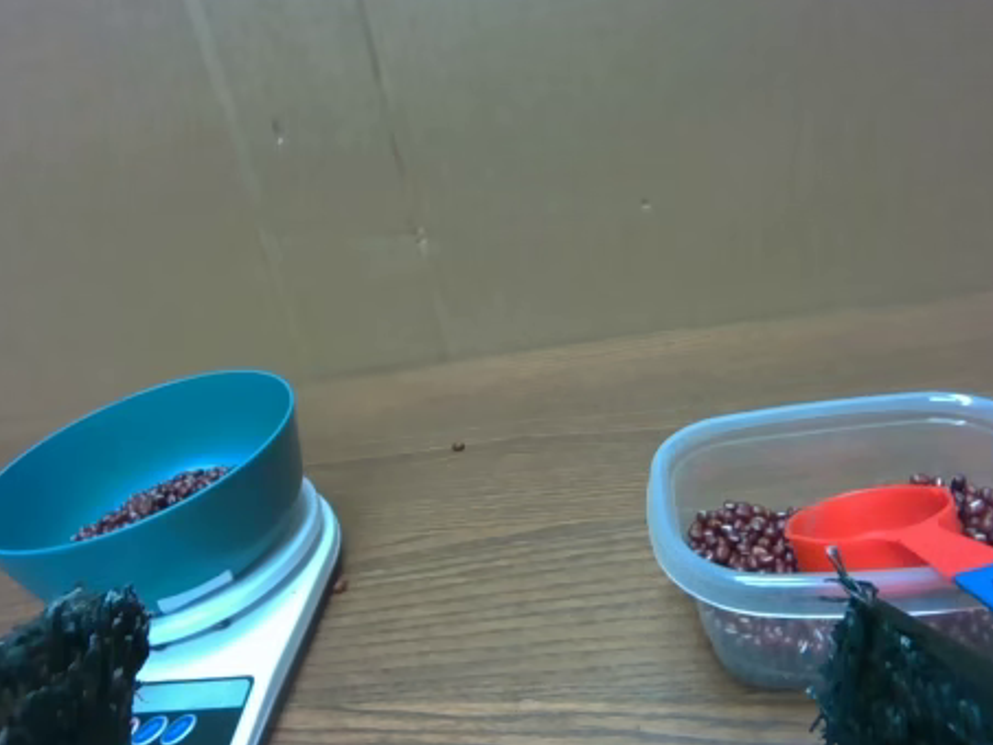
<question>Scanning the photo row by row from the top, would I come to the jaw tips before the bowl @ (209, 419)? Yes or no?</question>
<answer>No.</answer>
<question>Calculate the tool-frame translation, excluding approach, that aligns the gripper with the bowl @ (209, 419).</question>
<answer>It's 184 millimetres left and 144 millimetres down.</answer>
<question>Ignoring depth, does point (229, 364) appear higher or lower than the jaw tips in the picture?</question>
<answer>In the picture, point (229, 364) appears higher than the jaw tips.</answer>
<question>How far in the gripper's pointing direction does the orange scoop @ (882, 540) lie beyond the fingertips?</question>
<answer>The orange scoop @ (882, 540) is 137 millimetres ahead.</answer>
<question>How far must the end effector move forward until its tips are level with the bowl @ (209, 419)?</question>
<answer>325 millimetres or so.</answer>
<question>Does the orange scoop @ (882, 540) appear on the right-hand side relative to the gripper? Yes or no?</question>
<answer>Yes.</answer>
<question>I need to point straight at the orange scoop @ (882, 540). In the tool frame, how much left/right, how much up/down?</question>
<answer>Go 140 millimetres right and 91 millimetres down.</answer>
